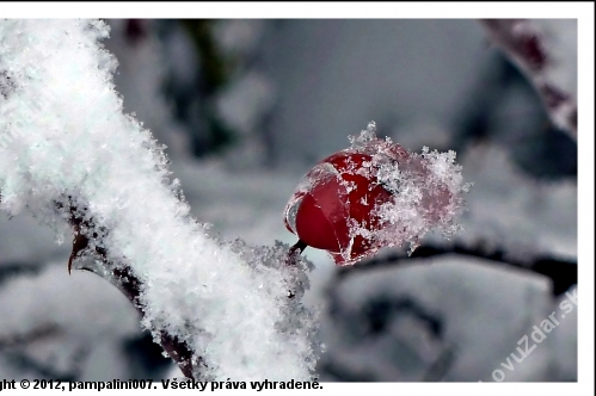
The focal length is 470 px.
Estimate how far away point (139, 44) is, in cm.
6.2
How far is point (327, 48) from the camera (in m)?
0.07
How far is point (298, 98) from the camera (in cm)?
6.5
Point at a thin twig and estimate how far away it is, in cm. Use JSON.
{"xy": [118, 272], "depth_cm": 5.0}
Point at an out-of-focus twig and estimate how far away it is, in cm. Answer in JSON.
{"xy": [478, 251], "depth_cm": 6.6}
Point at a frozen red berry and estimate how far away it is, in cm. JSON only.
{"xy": [373, 198], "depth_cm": 4.5}
